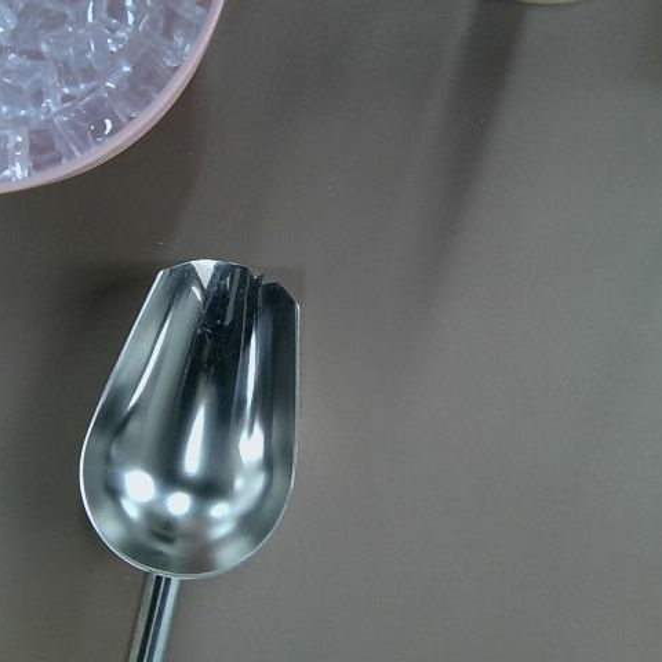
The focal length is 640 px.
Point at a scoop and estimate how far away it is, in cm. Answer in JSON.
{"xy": [189, 451], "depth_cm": 30.2}
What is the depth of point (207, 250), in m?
0.320
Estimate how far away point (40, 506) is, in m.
0.330
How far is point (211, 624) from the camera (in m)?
0.334
